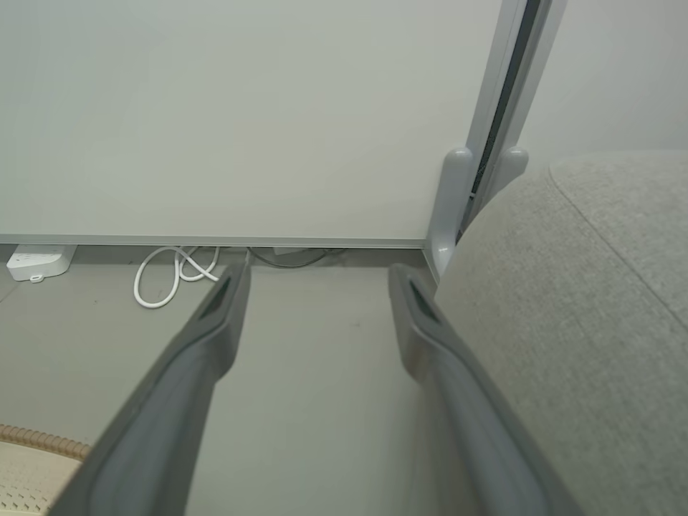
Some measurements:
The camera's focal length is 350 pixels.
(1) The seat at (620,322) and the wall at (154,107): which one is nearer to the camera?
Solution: the seat
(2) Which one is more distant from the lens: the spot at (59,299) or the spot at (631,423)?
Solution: the spot at (59,299)
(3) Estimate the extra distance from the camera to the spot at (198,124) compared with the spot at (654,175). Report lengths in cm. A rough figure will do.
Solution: around 25 centimetres
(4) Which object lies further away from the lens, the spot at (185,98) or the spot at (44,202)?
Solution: the spot at (44,202)
